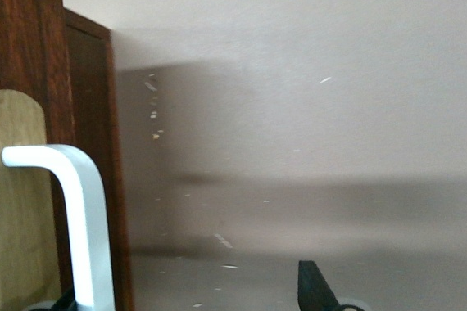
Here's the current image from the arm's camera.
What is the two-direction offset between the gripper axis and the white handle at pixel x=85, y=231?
left 3.8 centimetres, up 3.9 centimetres
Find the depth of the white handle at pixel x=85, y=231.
10.9 centimetres
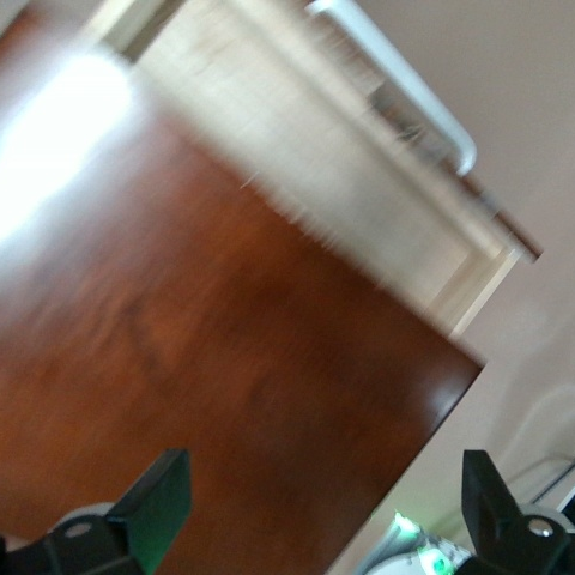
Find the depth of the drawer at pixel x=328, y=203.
38.1 centimetres
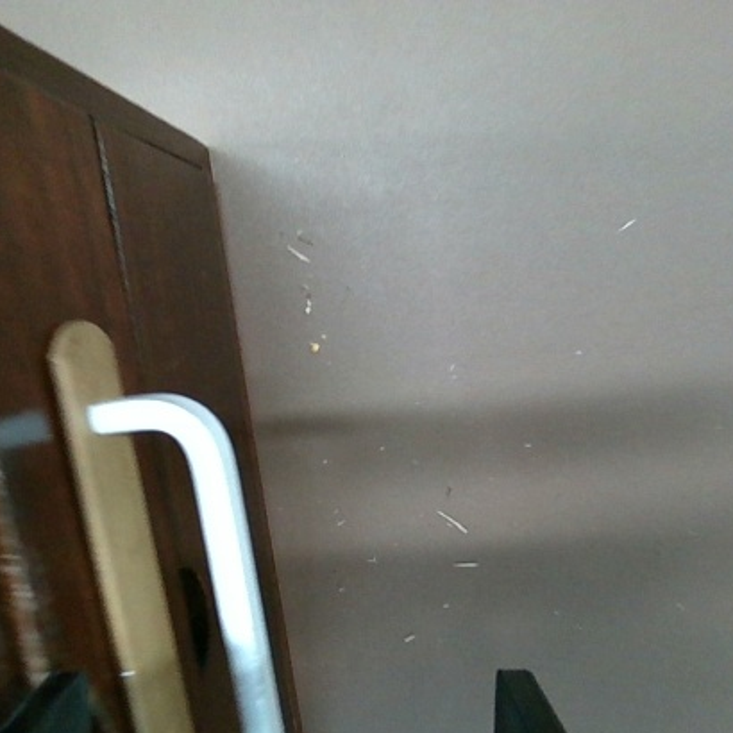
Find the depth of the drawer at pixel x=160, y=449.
21.4 centimetres
